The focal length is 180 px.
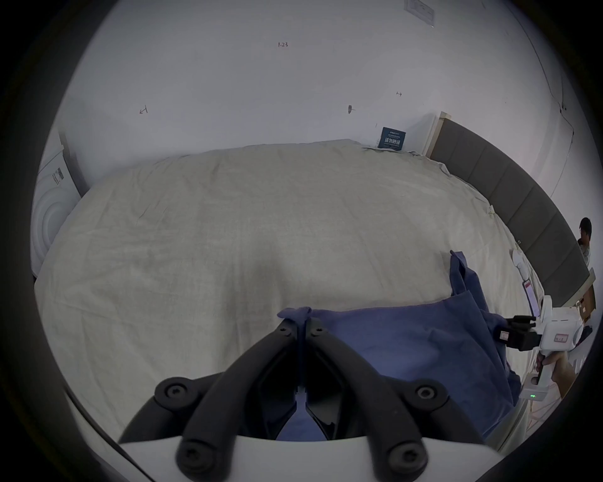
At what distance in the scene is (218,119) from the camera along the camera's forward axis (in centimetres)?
60.9

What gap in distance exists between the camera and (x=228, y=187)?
0.43 m

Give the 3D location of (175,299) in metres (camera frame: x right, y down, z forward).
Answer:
(-0.200, 0.092, 0.225)

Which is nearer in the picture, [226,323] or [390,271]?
[226,323]

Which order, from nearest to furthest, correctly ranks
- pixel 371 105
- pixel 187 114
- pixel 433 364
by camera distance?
pixel 433 364
pixel 187 114
pixel 371 105

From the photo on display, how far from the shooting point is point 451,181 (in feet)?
2.02

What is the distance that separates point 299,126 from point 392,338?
86.1cm

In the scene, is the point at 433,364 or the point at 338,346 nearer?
the point at 338,346

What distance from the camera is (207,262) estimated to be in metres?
0.28

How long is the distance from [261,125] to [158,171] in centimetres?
48.3

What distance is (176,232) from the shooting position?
0.31 m

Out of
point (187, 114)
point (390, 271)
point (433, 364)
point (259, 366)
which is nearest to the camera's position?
point (259, 366)

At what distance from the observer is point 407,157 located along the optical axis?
77.4cm

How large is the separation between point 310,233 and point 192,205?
0.29m

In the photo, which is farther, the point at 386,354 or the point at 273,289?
the point at 273,289

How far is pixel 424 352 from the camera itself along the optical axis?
0.612ft

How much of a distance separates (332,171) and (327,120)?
1.342 ft

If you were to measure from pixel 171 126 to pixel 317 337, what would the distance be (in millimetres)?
960

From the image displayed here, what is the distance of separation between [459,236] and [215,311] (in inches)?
24.17

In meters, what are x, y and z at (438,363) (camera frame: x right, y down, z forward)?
(0.202, 0.181, 0.170)

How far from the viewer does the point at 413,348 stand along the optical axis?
192mm

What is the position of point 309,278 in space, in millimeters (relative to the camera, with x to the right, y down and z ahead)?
(12, 59, 279)

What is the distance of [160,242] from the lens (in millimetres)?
293
